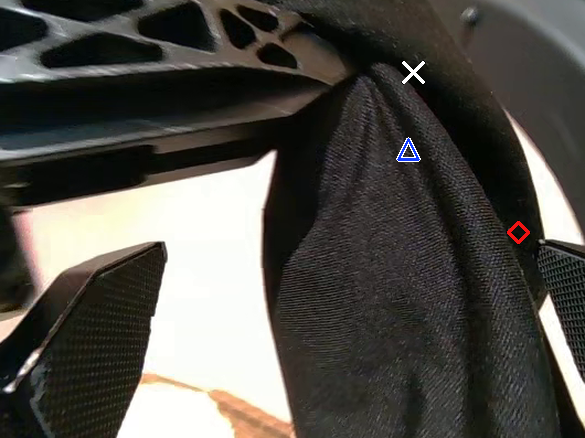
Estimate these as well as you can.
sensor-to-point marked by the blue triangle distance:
10.5cm
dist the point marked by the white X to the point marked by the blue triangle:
2.0cm
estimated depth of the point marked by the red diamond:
10.9cm
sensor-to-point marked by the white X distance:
10.7cm
